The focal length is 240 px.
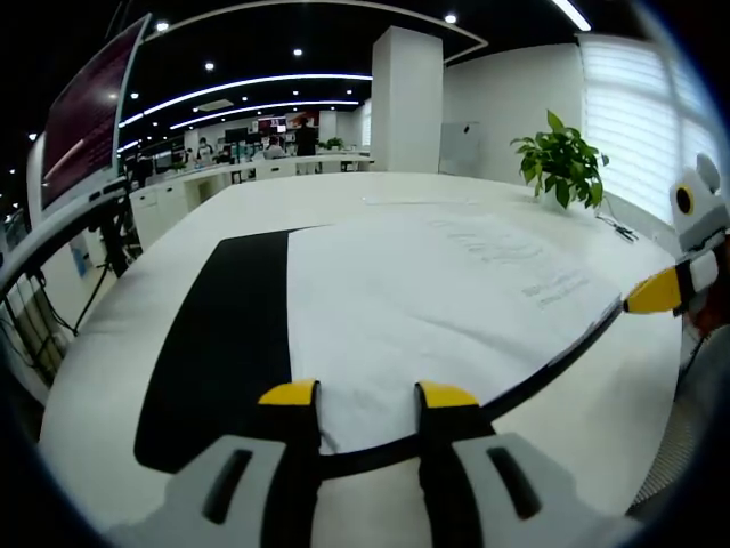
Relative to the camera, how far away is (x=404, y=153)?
2592mm

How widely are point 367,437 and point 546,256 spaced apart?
0.311 m

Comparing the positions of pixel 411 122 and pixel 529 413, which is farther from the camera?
pixel 411 122

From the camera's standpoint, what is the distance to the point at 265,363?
0.436 feet

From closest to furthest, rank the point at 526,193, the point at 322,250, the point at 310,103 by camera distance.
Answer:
the point at 322,250
the point at 526,193
the point at 310,103

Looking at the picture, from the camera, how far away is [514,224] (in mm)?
418

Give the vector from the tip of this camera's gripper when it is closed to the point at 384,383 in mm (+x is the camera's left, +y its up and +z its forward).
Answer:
(-6, -2, 6)

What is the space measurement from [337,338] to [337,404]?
50mm

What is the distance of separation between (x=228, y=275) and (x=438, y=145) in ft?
10.318

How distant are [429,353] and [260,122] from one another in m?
5.266

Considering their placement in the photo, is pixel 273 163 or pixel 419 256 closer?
pixel 419 256

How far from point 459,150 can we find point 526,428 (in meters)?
3.636

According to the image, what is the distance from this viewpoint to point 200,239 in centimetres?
31.9

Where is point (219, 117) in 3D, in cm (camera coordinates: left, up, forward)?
(408.7, 430.0, 461.3)

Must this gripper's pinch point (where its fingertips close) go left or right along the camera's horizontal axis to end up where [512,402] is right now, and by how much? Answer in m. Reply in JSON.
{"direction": "right", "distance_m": 0.081}

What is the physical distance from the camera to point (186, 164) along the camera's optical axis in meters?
3.778

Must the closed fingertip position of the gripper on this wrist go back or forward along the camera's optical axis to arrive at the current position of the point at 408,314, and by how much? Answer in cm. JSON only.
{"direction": "forward", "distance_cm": 5.6}

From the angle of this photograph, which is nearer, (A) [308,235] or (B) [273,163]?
(A) [308,235]

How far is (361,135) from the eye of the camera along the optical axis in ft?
20.374

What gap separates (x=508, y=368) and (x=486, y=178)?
10.862 ft

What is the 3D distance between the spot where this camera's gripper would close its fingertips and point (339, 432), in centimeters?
3.1

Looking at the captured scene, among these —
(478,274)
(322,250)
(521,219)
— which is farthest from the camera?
(521,219)

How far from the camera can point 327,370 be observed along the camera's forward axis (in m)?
0.129

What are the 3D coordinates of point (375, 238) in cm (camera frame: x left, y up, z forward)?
(-1.0, 4.4, 29.7)

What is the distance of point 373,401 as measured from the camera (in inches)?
4.40

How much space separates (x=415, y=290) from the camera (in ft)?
0.648

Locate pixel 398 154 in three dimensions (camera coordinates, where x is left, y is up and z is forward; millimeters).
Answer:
(-364, 1398, 2578)
